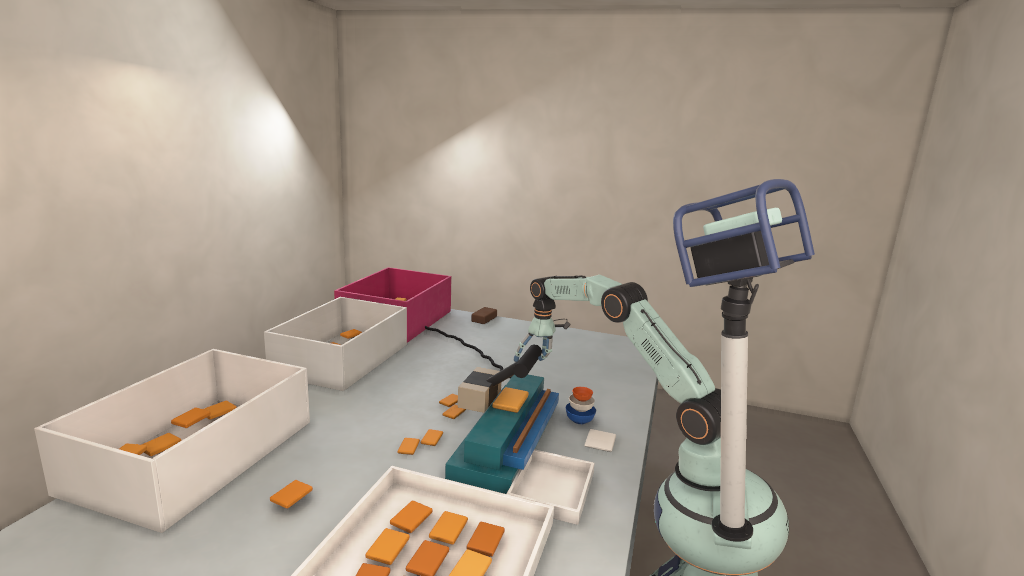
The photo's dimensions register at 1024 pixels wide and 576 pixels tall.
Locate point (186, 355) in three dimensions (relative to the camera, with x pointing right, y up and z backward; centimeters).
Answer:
(-189.8, -39.4, -323.7)

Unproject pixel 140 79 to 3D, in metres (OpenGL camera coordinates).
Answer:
(-1.838, 1.032, -2.748)

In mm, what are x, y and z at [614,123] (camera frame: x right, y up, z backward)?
(686, 1100, -3714)

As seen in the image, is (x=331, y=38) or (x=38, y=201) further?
(x=331, y=38)

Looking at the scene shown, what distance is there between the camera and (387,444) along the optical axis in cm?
193.8

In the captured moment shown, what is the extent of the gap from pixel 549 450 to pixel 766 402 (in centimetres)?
254.4

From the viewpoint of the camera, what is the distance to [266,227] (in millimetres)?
3720

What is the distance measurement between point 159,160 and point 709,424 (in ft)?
9.730

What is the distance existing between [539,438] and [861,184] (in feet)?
9.021

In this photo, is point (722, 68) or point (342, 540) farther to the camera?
point (722, 68)

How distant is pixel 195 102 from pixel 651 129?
2.729 m

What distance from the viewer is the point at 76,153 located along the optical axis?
2509mm

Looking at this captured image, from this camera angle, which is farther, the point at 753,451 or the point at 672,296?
the point at 672,296

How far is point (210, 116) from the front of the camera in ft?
10.408

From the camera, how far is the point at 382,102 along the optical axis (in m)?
4.180

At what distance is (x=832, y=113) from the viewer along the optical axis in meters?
3.323

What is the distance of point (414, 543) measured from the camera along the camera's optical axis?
1483 millimetres

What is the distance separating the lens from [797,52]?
10.819 feet

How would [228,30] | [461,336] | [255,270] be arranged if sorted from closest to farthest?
[461,336], [228,30], [255,270]

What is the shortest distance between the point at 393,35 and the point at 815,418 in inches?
157.55

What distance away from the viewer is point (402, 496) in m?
1.664

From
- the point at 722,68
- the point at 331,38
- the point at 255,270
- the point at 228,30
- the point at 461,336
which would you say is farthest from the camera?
the point at 331,38

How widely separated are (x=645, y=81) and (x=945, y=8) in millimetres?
1618
